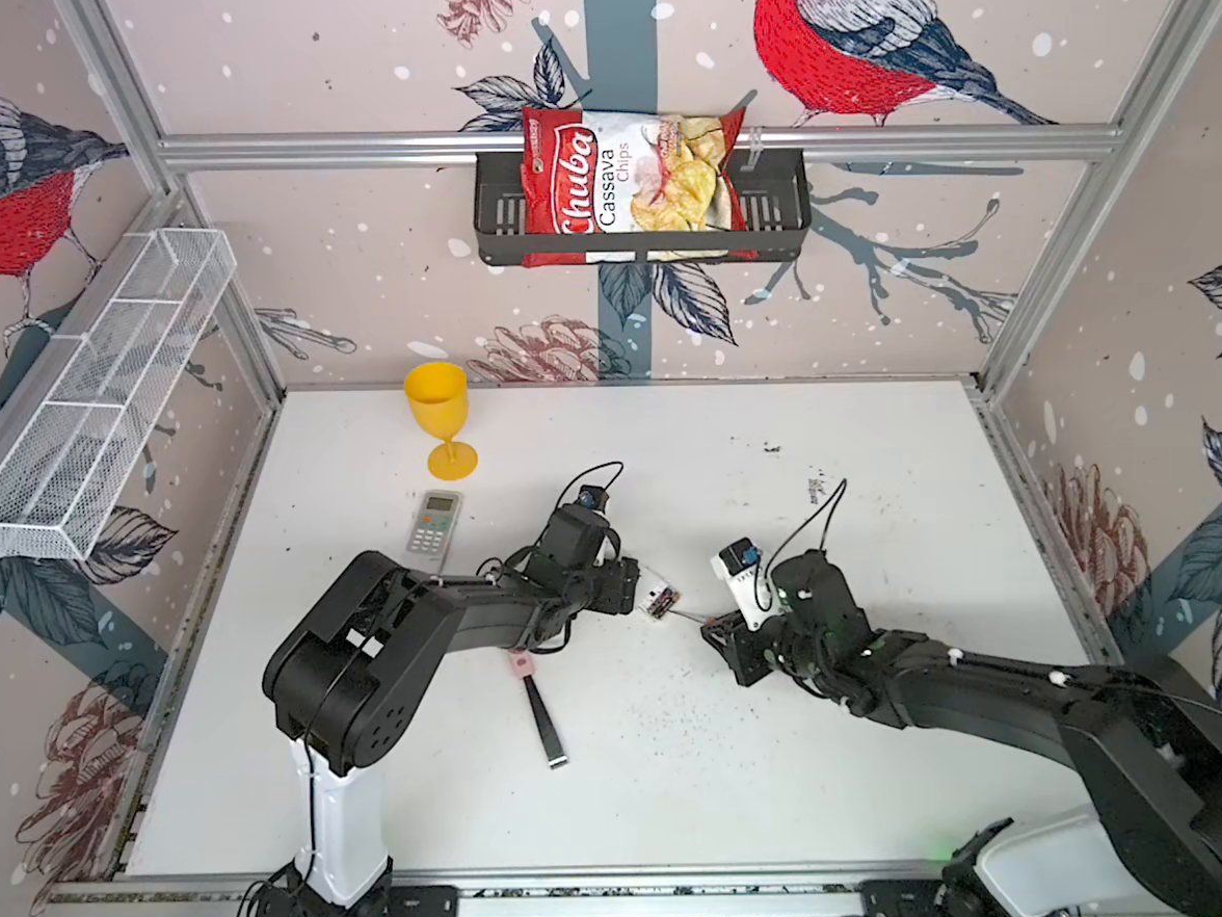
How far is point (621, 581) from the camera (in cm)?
89.1
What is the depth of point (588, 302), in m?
1.165
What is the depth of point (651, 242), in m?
0.905
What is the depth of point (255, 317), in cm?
117.1
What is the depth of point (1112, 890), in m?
0.519
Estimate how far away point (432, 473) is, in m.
1.127
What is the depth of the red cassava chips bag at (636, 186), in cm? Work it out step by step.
Physical size ≈ 16.3 cm
Endpoints: (632, 113), (640, 258)
Size in pixels = √((640 − 632)² + (258 − 113)²) = 145 px
Focal length ≈ 760 px
Depth = focal length × physical size ÷ size in pixels = 760 × 16.3 ÷ 145 = 85.4 cm
